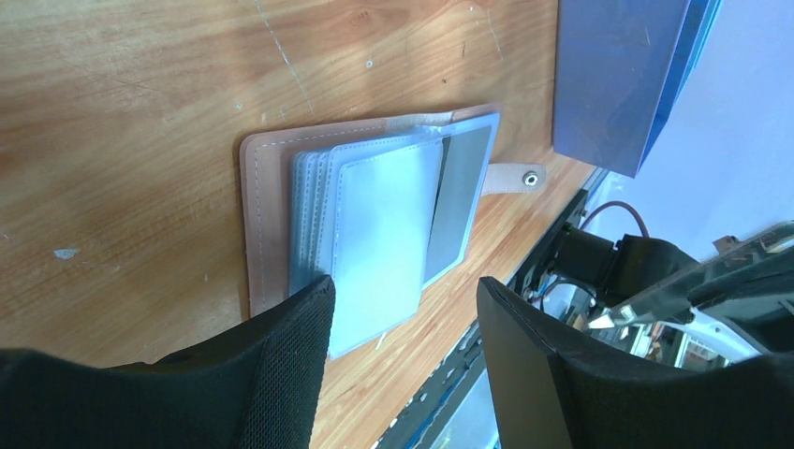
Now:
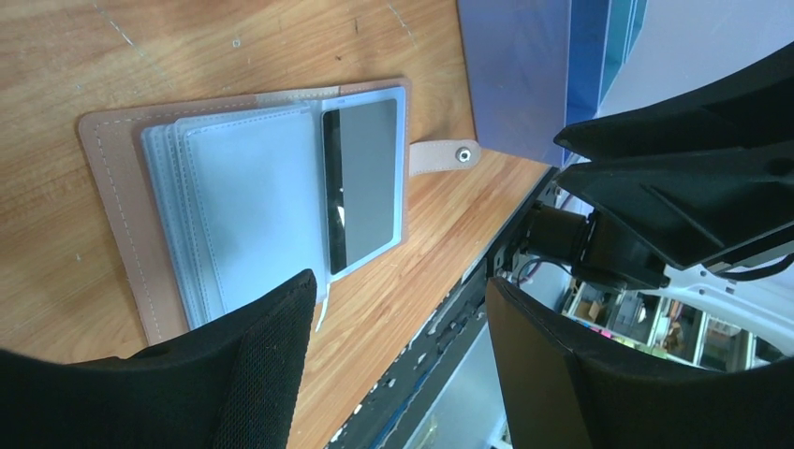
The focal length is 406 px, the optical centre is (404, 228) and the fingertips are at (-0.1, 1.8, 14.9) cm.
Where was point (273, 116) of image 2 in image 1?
[412, 148]
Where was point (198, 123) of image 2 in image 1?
[350, 154]
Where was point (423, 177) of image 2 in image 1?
[487, 198]
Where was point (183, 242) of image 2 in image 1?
[305, 260]
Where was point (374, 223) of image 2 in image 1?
[447, 242]
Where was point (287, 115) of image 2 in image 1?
[424, 146]
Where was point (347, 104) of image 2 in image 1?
[457, 131]
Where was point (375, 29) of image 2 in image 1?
[477, 53]
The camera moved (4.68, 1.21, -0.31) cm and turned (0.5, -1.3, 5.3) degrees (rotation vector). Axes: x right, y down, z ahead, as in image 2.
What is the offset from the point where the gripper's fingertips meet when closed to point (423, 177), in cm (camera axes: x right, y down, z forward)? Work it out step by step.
Match in image 1: (487, 198)
Lens distortion: small
Corrected for the turn = (487, 198) rotated by (-0.5, 1.3, -5.3) degrees = (494, 193)
Parallax in x = 494 - 423 = 71 px
Pixels from centre = 494 - 404 = 90 px
Depth = (focal length × move right - pixels from centre × move ahead) / parallax = (406 × 4.68 - 90 × (-0.31)) / 71 = (1900.08 - (-27.9)) / 71 = 1927.98 / 71 = 27.2 cm
Right of the camera = (x - centre x) × depth / focal length = (423 - 404) × 27.2 / 406 = 1.3 cm
Down from the camera = (y - centre y) × depth / focal length = (177 - 228) × 27.2 / 406 = -3.4 cm
From the fingertips = (right, down, depth) - fingertips = (1.3, -3.4, 27.2) - (-0.1, 1.8, 14.9) = (1.4, -5.2, 12.3) cm
If I closed now, would that point be between the fingertips? no
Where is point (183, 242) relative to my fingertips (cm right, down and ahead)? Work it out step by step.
Match in image 1: (305, 260)
Lens distortion: small
Corrected for the turn = (305, 260) rotated by (-0.5, 1.3, -5.3) degrees = (318, 272)
Parallax in x = 318 - 183 = 135 px
Pixels from centre = 318 - 404 = -86 px
Depth = (focal length × move right - pixels from centre × move ahead) / parallax = (406 × 4.68 - (-86) × (-0.31)) / 135 = (1900.08 - 26.66) / 135 = 1873.42 / 135 = 13.9 cm
Right of the camera = (x - centre x) × depth / focal length = (183 - 404) × 13.9 / 406 = -7.6 cm
Down from the camera = (y - centre y) × depth / focal length = (242 - 228) × 13.9 / 406 = 0.5 cm
From the fingertips = (right, down, depth) - fingertips = (-7.6, 0.5, 13.9) - (-0.1, 1.8, 14.9) = (-7.5, -1.3, -1.0) cm
If I closed now, would that point be between the fingertips? no
